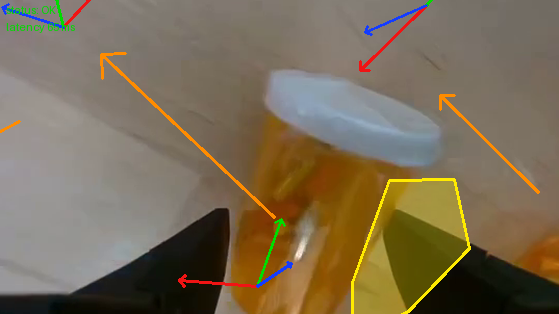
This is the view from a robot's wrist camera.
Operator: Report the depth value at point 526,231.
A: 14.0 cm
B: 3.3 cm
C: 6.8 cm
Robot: A
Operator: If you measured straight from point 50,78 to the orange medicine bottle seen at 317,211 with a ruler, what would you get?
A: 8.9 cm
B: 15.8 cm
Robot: A
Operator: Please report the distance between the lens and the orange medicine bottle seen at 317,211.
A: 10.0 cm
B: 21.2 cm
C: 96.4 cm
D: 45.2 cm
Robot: A
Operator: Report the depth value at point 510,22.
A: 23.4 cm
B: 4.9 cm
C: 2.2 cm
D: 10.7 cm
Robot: D
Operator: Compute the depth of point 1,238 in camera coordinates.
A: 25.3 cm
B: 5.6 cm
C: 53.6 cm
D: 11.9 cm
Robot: D
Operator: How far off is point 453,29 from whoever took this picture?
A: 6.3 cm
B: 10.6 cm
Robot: B
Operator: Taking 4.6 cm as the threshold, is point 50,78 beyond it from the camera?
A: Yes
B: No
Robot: A
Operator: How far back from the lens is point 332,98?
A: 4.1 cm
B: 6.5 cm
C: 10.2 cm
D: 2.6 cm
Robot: C
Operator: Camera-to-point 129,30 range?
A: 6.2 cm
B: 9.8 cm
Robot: B
